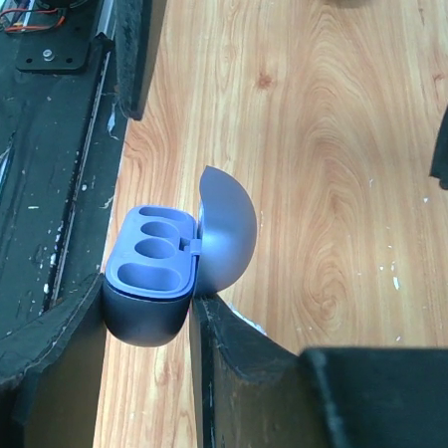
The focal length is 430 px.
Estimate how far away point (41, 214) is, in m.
0.350
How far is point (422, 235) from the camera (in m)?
0.304
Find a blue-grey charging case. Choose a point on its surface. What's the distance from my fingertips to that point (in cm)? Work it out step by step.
Where the fingertips would meet: at (147, 288), depth ~ 14.9 cm
Blue-grey charging case: at (179, 258), depth ~ 13.2 cm
Ahead = object depth - fingertip depth = 13.2 - 14.9 = -1.7 cm
Right of the fingertips ~ 1.0 cm
Down from the fingertips ~ -1.1 cm
Straight-line distance = sqrt(ahead**2 + right**2 + down**2) = sqrt((-1.7)**2 + 1.0**2 + (-1.1)**2) = 2.3 cm
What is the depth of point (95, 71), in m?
0.400
